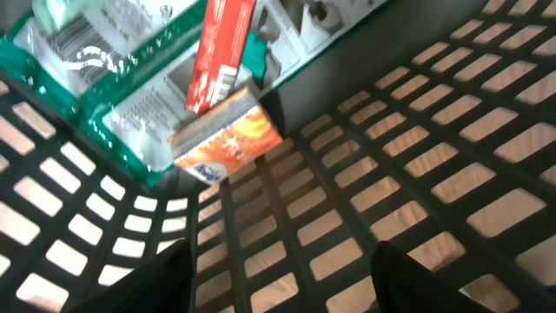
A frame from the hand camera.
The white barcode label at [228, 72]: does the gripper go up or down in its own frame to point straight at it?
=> up
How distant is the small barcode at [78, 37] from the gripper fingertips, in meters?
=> 0.195 m
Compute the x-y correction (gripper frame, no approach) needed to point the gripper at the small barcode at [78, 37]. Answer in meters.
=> 0.132 m to the left / 0.061 m up
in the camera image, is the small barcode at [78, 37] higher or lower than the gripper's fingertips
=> higher
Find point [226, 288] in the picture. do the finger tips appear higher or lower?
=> higher
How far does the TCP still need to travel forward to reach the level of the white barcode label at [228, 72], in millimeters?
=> 142 mm
